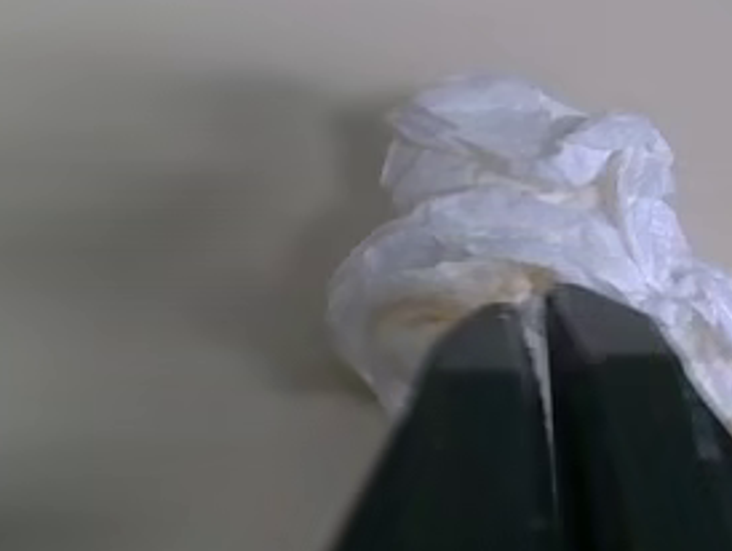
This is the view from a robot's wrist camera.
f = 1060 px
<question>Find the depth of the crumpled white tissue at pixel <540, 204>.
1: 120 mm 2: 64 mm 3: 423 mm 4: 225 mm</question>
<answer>1</answer>
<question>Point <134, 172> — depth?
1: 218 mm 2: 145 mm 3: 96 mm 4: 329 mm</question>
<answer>2</answer>
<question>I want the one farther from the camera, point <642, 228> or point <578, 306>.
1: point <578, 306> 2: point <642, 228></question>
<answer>2</answer>
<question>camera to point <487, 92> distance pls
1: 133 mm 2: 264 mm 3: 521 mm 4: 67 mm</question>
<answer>1</answer>
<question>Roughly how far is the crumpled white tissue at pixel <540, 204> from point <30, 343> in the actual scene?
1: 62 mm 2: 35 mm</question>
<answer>1</answer>
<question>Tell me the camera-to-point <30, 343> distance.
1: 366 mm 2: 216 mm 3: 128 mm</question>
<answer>3</answer>
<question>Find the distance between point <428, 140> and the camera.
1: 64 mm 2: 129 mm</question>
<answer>2</answer>
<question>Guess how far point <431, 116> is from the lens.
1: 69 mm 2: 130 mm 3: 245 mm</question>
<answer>2</answer>
